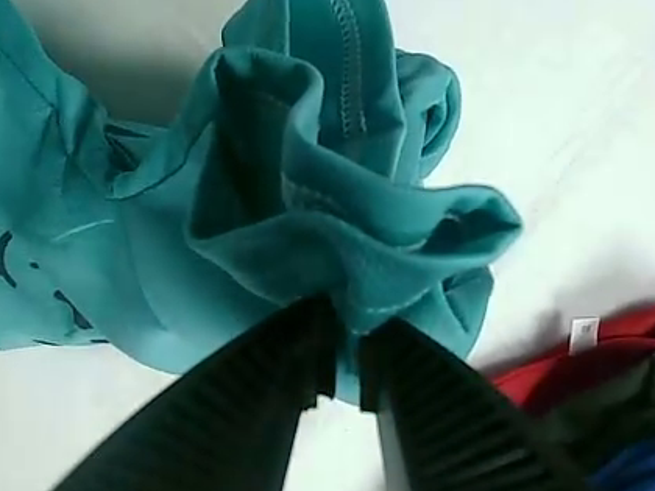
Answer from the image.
When pixel column 292, row 346 and the red shirt at column 644, row 337 are compared by distance to the camera, the closer is pixel column 292, row 346.
In the real scene, the dark shirt at column 629, row 401 and pixel column 647, row 271 are separated by 7.9 cm, point to point.
From the viewpoint of this photo, the dark shirt at column 629, row 401 is 28.5 cm away.
Measured from the camera, pixel column 599, row 61 is 31.4 cm away.
The direct distance between the red shirt at column 644, row 337 and pixel column 506, row 178 works out to 10.0 cm.
Between pixel column 652, row 108 and pixel column 133, row 102, the nearer to the camera turns out to be pixel column 133, row 102.
The range offset of pixel column 647, row 271 beyond pixel column 297, row 318 is 20.8 cm.
